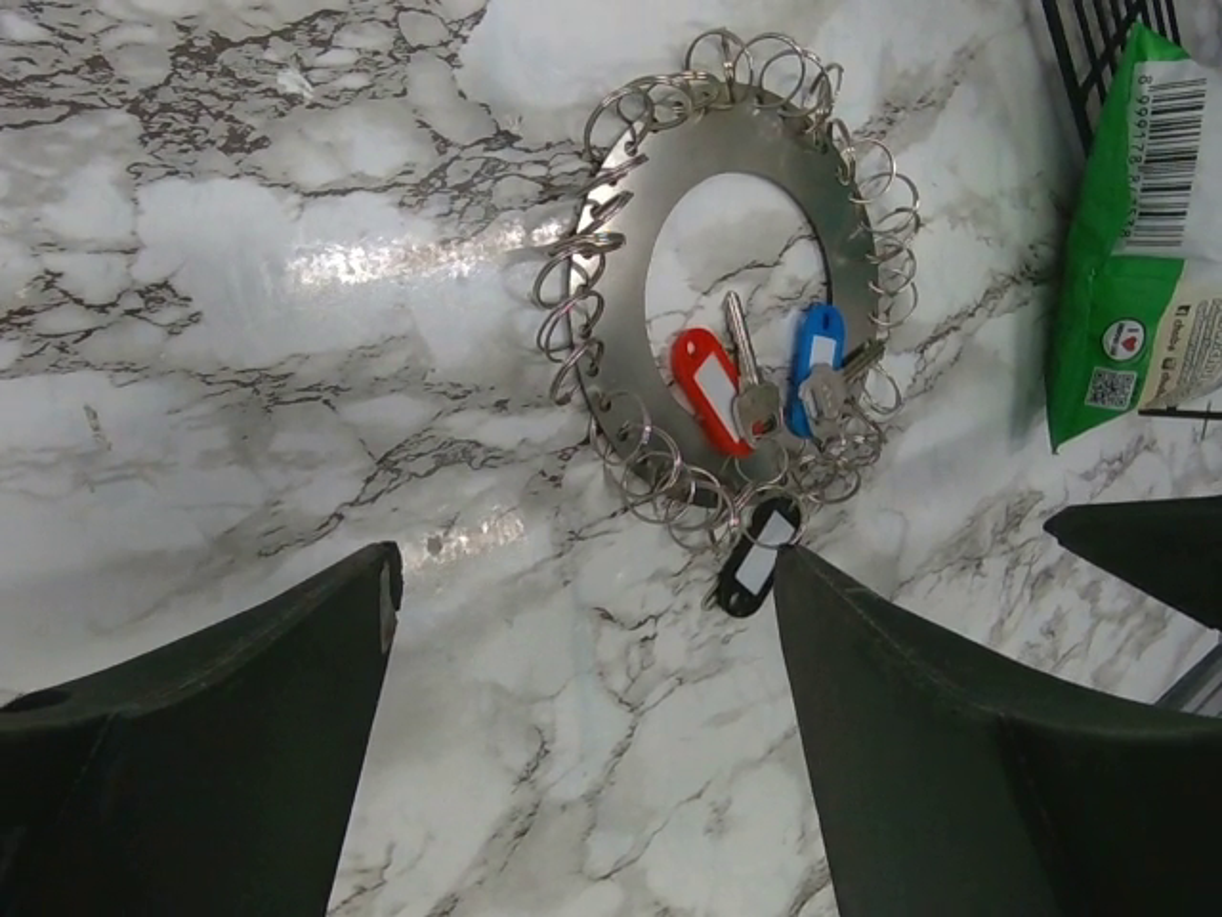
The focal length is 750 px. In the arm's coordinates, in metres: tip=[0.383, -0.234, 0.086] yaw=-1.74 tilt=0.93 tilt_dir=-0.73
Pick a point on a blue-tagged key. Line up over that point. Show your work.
Blue-tagged key: at (821, 333)
Spot straight below the gripper: (447, 510)
Offset right in the image ≈ 0.142 m
Offset up in the image ≈ 0.051 m
Image right, in the arm's axes = (cos(yaw), sin(yaw)) = (cos(-1.74), sin(-1.74)) = (-0.168, -0.986)
Image up, in the arm's axes = (-sin(yaw), cos(yaw)) = (0.986, -0.168)
Move = offset right · image right + offset up · image up = 0.142 · (-0.168, -0.986) + 0.051 · (0.986, -0.168) = (0.026, -0.149) m
Goal = tip + move = (0.383, -0.234) + (0.026, -0.149) = (0.409, -0.383) m
Length of the move = √(0.026² + (-0.149)²) = 0.151 m
Lined up before moving (within 0.02 m)? 0.151 ≥ 0.02, so no
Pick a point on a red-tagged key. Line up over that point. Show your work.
Red-tagged key: at (701, 367)
Spot straight below the gripper: (447, 510)
Offset right in the image ≈ 0.087 m
Offset up in the image ≈ 0.038 m
Image right, in the arm's axes = (cos(yaw), sin(yaw)) = (cos(-1.74), sin(-1.74)) = (-0.168, -0.986)
Image up, in the arm's axes = (-sin(yaw), cos(yaw)) = (0.986, -0.168)
Move = offset right · image right + offset up · image up = 0.087 · (-0.168, -0.986) + 0.038 · (0.986, -0.168) = (0.023, -0.092) m
Goal = tip + move = (0.383, -0.234) + (0.023, -0.092) = (0.406, -0.326) m
Length of the move = √(0.023² + (-0.092)²) = 0.095 m
Lined up before moving (within 0.02 m)? 0.095 ≥ 0.02, so no
